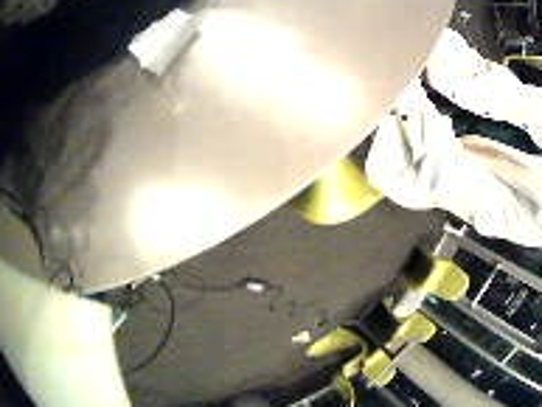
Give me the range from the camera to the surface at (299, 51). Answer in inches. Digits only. 4.5
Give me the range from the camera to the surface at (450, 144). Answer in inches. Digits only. 11.6
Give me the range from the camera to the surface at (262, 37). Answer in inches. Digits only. 4.0
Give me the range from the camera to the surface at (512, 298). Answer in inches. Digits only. 65.6
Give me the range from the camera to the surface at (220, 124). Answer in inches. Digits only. 4.8
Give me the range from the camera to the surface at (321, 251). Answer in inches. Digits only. 55.4
